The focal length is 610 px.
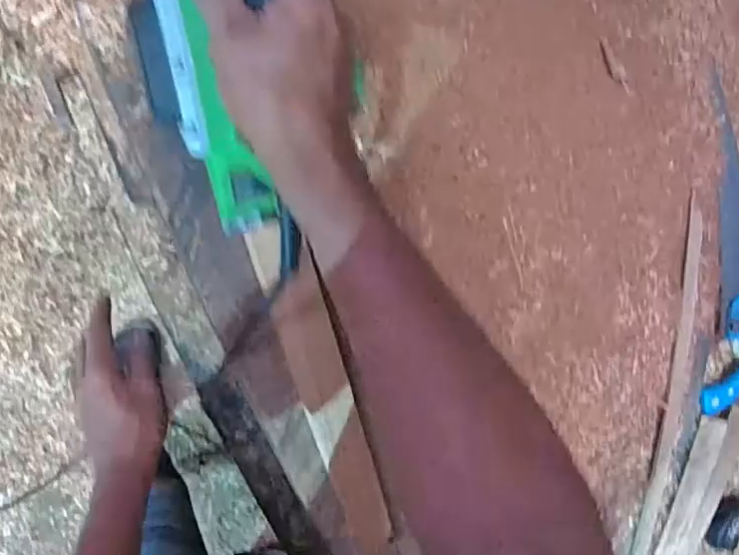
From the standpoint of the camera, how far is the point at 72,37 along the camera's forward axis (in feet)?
1.58

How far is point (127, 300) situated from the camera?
1.13 meters

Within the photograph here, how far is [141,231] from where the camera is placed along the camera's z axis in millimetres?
793

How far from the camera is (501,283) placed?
570 millimetres

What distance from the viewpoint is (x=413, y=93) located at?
1.740 ft

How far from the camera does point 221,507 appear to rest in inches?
47.36

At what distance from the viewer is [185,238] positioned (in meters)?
0.49

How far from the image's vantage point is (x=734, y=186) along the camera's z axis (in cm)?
63.7

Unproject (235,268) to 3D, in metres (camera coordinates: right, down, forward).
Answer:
(-0.111, -0.008, 0.503)

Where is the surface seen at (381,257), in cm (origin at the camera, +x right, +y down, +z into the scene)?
(0.6, -1.0, 31.0)

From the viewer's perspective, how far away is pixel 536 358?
600 millimetres

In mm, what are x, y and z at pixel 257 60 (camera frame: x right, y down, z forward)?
(-59, -118, 311)
